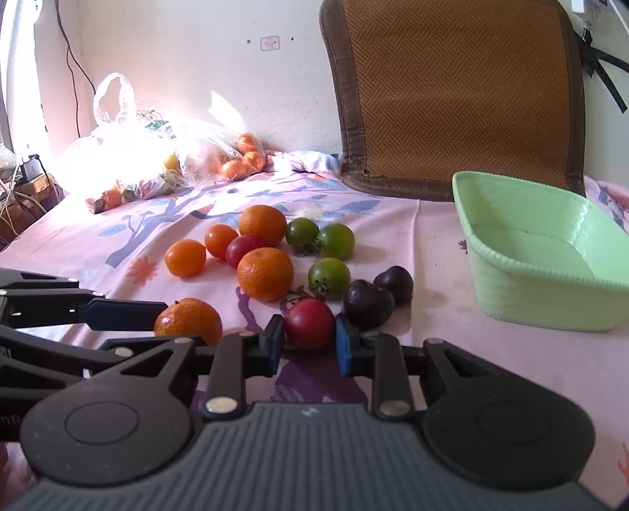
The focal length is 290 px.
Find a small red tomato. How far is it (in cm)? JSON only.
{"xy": [309, 323], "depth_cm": 13.1}
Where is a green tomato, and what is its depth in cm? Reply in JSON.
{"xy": [328, 275], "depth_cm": 18.3}
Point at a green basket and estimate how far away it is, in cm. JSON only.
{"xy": [549, 260], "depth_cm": 20.0}
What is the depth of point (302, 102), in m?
0.420
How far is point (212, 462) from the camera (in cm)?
4.0
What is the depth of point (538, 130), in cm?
28.6
